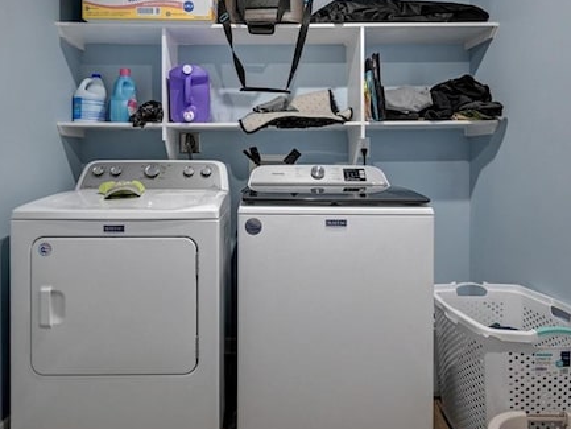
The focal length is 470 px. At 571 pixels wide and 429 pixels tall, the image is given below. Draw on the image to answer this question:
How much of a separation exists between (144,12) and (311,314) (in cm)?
144

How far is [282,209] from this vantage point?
1642 mm

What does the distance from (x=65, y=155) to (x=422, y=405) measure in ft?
6.12

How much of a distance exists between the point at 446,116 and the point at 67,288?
168 centimetres

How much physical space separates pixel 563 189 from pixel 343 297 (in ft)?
2.87

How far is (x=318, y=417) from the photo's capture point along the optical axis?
66.4 inches

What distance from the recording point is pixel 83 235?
158 cm

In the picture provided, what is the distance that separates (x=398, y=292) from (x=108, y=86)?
1749mm

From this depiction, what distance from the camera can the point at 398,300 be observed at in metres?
1.65

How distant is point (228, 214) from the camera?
6.81 ft

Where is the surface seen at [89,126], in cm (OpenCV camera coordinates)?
(-90, -40, 212)

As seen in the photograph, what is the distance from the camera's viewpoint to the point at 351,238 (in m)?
1.65

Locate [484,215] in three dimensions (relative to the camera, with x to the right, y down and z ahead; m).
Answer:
(0.95, 0.00, 2.31)

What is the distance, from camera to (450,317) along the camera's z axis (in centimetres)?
181

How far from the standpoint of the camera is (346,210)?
5.40ft

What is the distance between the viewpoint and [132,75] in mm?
2376

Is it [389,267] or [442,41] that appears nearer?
[389,267]

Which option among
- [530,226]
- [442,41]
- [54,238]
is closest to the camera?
[54,238]

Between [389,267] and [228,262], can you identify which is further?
[228,262]

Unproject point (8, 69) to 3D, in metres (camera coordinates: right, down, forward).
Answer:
(-1.02, -0.54, 1.70)

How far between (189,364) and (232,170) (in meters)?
1.07

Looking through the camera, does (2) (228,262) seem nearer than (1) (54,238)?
No

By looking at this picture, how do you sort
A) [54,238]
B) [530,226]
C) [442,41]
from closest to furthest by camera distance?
[54,238], [530,226], [442,41]
